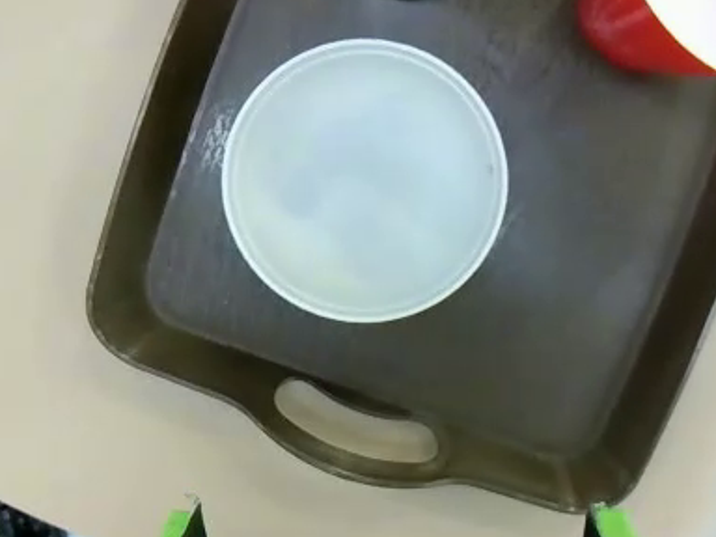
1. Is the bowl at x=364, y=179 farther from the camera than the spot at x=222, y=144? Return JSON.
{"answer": false}
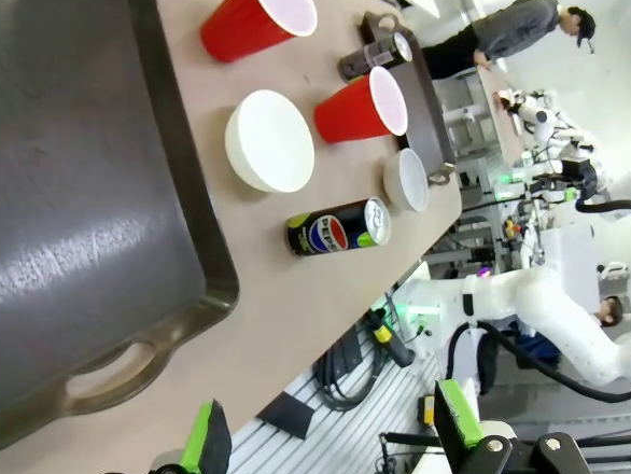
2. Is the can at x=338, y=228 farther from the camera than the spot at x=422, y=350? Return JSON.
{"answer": false}
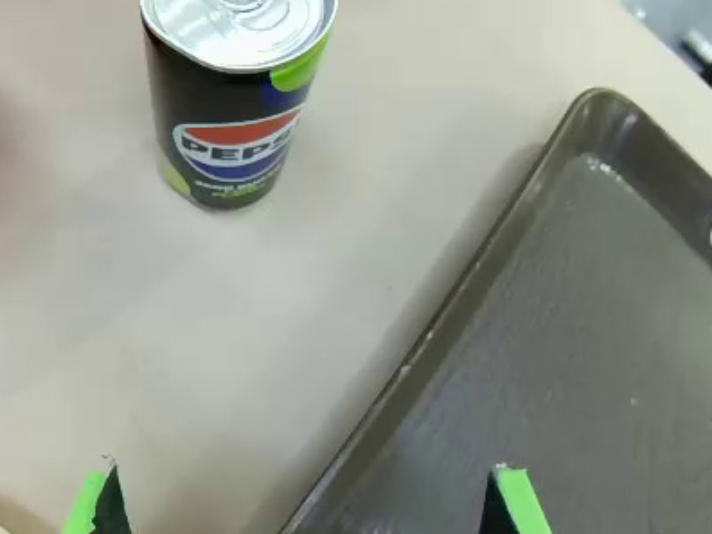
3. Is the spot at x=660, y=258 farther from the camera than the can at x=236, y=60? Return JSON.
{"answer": true}
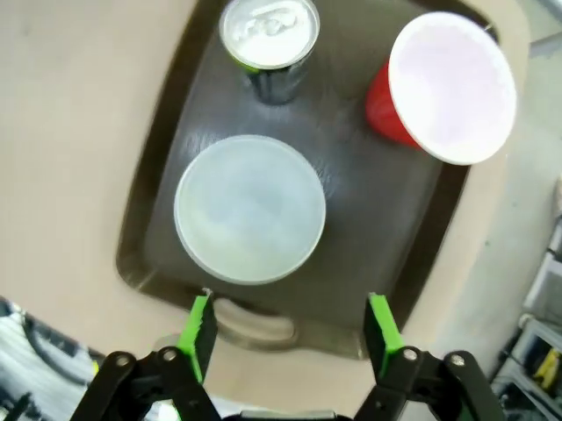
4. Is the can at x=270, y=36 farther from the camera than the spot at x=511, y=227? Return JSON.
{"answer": false}
